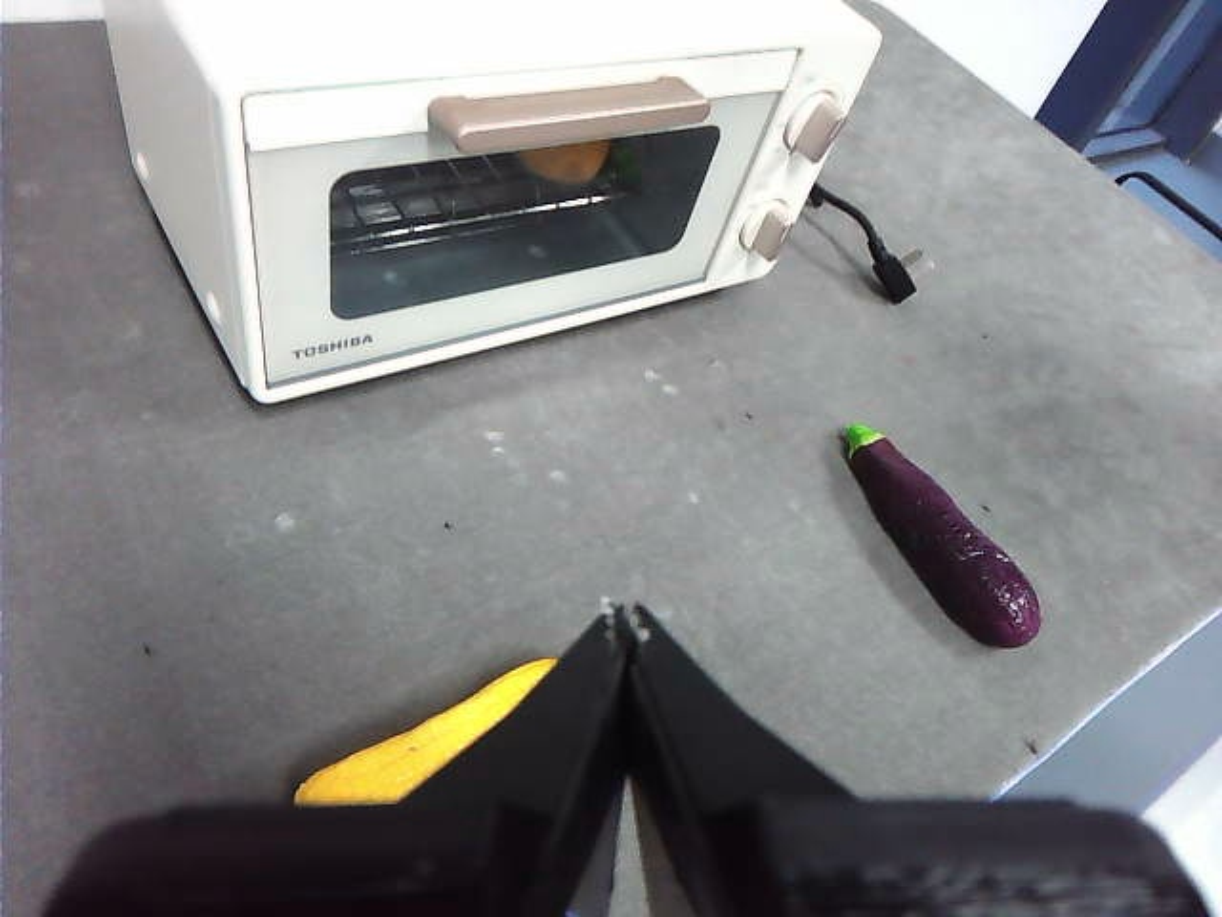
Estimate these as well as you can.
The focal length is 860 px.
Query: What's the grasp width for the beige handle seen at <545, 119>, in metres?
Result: 0.024 metres
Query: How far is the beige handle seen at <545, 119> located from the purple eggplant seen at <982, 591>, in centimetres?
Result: 33.7 centimetres
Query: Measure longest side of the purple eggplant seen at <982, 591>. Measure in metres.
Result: 0.162 metres
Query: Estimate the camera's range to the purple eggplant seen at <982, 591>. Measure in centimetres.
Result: 48.2 centimetres
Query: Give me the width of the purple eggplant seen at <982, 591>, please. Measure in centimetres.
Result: 4.0 centimetres
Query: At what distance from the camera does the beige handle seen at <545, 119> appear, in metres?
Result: 0.366 metres
